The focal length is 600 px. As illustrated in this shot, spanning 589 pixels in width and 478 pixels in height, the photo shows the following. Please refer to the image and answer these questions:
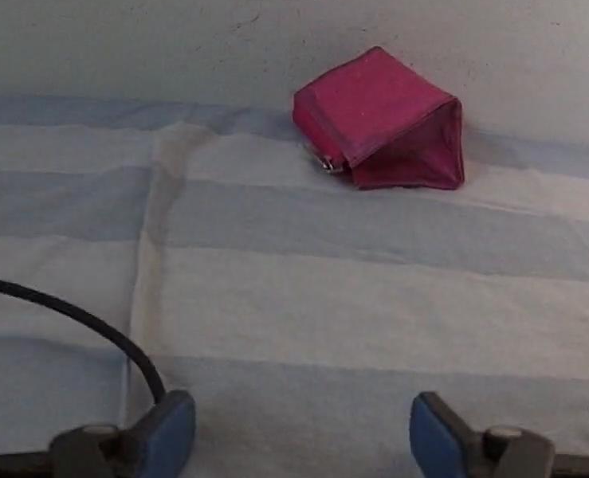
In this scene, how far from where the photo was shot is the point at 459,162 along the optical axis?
0.996 feet

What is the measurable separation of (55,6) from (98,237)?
19.8 cm

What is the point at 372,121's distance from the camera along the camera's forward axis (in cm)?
29.9

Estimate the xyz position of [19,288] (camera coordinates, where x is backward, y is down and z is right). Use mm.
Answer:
(-198, 17, -99)

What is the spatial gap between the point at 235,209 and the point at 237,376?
100 millimetres

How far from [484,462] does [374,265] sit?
0.474 ft

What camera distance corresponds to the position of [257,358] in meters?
0.187

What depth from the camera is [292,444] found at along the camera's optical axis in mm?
160

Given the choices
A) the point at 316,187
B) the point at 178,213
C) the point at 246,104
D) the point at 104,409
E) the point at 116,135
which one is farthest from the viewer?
the point at 246,104

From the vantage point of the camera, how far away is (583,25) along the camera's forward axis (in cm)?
36.2

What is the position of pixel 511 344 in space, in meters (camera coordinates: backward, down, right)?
(-0.204, 0.038, 0.079)

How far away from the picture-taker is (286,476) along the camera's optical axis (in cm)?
15.1

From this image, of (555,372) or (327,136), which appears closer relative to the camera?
(555,372)

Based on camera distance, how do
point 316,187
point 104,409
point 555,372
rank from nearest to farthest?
point 104,409 → point 555,372 → point 316,187

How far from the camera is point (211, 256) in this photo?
23.1 cm

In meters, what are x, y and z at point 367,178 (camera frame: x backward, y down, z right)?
(-0.296, -0.031, 0.037)

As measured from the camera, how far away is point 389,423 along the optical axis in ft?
0.557

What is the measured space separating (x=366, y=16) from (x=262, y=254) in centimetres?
20.2

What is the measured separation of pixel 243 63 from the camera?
0.374m

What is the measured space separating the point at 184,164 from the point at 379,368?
0.519ft

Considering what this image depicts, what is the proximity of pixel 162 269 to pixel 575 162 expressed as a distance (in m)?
0.291

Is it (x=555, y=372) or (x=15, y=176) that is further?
(x=15, y=176)
